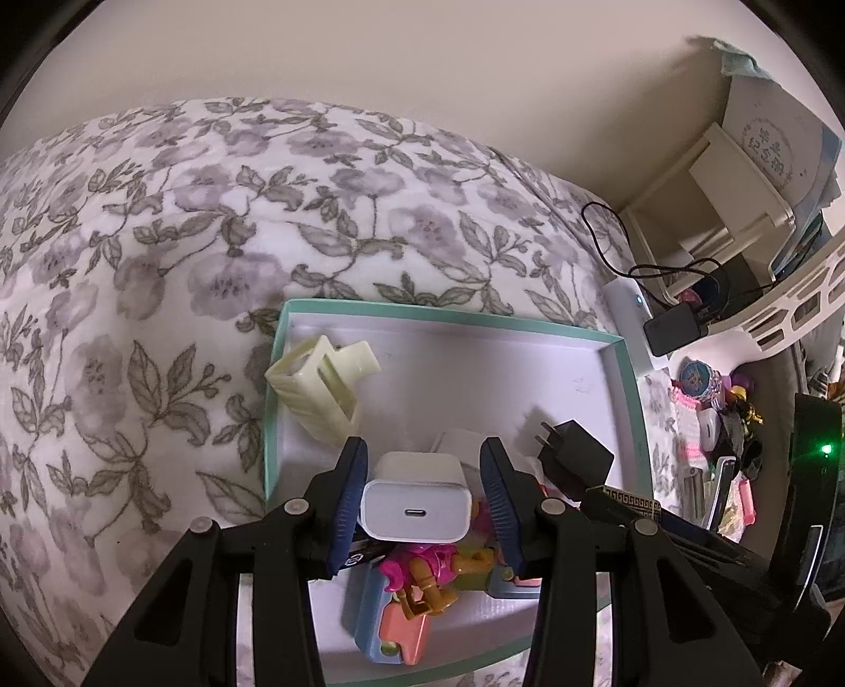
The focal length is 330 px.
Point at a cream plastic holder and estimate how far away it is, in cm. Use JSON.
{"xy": [322, 386], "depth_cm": 15.2}
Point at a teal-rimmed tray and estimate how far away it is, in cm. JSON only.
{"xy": [449, 312], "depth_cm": 21.0}
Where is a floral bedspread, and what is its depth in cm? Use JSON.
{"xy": [159, 265], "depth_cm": 17.6}
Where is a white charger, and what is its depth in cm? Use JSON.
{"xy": [415, 508], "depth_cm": 10.6}
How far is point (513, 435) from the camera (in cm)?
22.5
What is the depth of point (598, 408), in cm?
26.5
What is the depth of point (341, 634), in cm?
14.0
